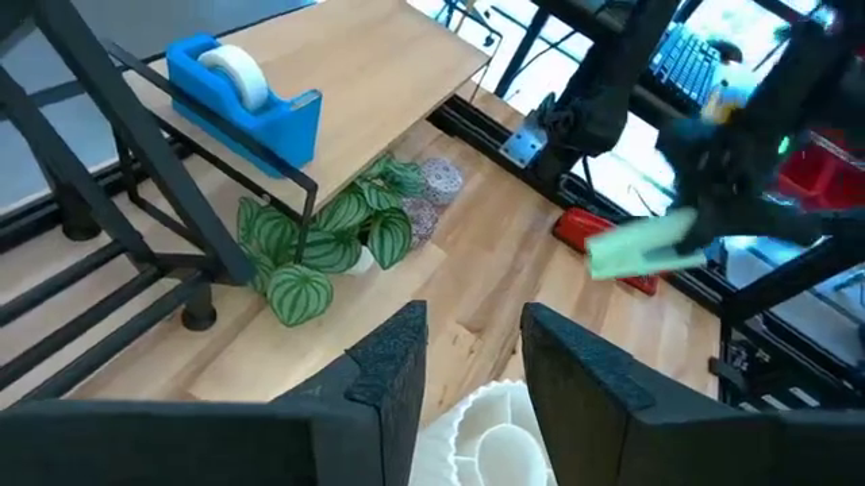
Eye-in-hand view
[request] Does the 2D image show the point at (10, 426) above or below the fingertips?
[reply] Below
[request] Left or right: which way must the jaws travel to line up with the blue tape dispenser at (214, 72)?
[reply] left
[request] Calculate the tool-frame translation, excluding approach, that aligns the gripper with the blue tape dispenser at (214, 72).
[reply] 17.0 cm to the left and 6.7 cm up
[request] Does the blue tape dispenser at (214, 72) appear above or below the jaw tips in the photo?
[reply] Above
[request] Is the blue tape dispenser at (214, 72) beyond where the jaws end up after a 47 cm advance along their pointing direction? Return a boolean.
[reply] False
